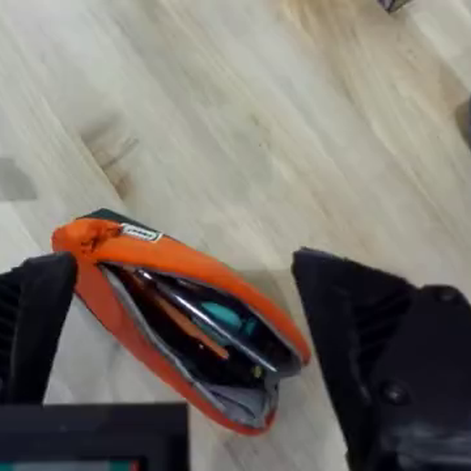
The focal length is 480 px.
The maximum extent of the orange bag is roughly 21.1 cm.
